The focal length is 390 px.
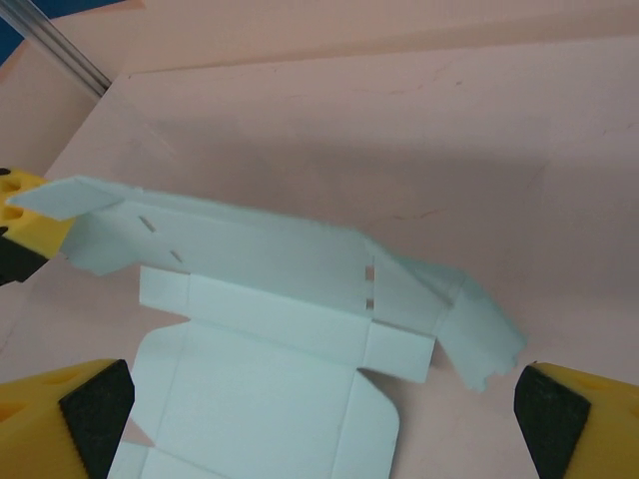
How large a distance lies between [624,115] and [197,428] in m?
0.45

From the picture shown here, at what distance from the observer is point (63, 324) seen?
0.48m

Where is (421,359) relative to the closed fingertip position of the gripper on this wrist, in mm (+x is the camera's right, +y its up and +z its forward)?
(70, -48, 173)

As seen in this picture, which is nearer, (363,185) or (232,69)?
(363,185)

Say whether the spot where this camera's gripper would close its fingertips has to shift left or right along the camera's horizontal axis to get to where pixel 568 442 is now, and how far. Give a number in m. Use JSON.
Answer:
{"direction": "right", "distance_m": 0.047}

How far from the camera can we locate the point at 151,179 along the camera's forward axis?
55.9 centimetres

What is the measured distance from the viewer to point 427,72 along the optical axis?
44.6cm

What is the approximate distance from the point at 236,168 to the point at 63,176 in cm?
37.3

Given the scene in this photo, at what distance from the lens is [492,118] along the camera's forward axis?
0.38 m

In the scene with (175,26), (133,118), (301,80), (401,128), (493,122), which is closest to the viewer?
(493,122)

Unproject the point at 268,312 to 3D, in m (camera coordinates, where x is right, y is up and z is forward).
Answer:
(-0.038, -0.056, 0.300)

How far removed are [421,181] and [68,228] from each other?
0.29 metres

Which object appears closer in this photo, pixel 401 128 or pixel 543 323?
pixel 543 323

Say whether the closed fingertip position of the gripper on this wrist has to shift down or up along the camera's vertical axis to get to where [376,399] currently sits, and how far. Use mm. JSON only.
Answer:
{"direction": "down", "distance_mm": 84}

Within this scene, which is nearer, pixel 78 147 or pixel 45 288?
pixel 45 288

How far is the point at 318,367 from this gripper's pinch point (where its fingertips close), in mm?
218

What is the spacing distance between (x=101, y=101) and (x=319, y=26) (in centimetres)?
48.4

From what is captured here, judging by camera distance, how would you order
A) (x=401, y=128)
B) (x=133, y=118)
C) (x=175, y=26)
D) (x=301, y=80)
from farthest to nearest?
(x=133, y=118), (x=175, y=26), (x=301, y=80), (x=401, y=128)

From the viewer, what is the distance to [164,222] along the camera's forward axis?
0.23 metres

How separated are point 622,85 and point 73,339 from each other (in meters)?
0.63

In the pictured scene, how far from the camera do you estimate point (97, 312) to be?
18.50 inches

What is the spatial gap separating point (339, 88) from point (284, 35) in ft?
0.41

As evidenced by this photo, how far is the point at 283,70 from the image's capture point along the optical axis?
55.8cm

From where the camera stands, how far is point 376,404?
0.29 metres

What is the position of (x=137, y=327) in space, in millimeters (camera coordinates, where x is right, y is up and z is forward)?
(-200, -98, 433)

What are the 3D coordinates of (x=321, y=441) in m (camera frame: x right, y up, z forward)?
(0.003, -0.151, 0.291)

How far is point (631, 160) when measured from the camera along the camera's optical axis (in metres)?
0.31
